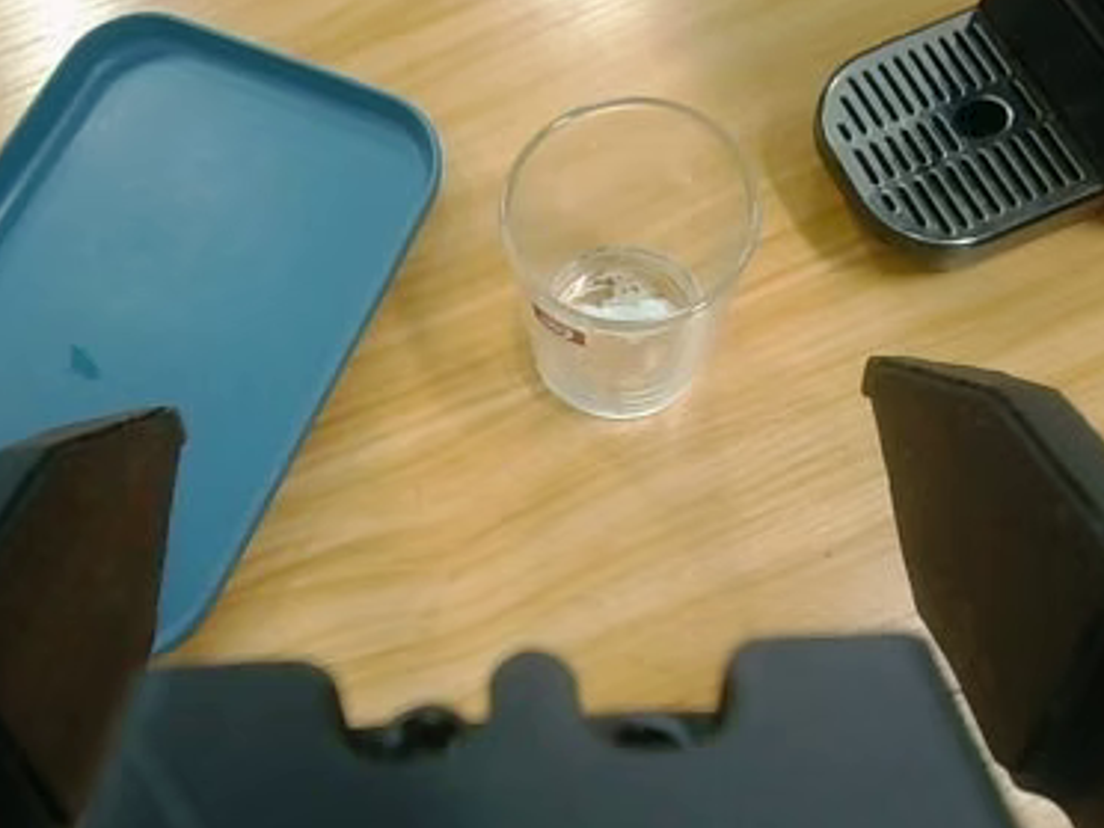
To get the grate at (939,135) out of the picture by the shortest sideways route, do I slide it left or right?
right
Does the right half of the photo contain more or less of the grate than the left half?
more
